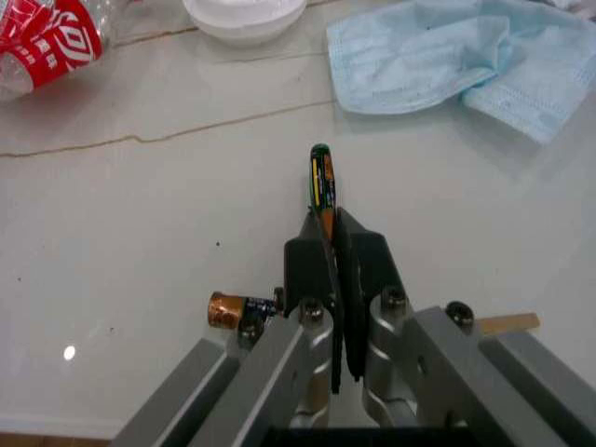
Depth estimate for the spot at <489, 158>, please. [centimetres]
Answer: Depth: 15.0 centimeters.
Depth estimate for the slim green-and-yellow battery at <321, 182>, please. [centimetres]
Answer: Depth: 13.6 centimeters.
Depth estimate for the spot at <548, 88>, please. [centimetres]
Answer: Depth: 15.1 centimeters.
